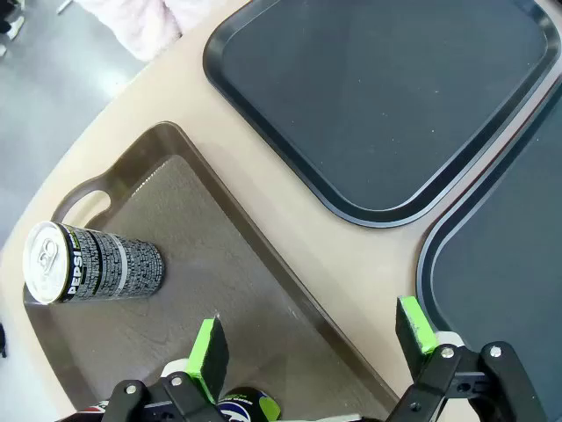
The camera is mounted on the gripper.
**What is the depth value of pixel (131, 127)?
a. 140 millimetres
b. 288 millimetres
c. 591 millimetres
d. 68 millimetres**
b

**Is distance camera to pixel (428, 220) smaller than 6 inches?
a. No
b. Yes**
a

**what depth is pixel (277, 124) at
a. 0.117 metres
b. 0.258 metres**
b

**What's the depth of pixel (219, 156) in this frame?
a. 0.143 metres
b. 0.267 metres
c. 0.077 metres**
b

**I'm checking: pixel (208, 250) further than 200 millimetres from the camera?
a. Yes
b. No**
a

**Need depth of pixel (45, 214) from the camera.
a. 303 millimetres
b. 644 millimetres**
a

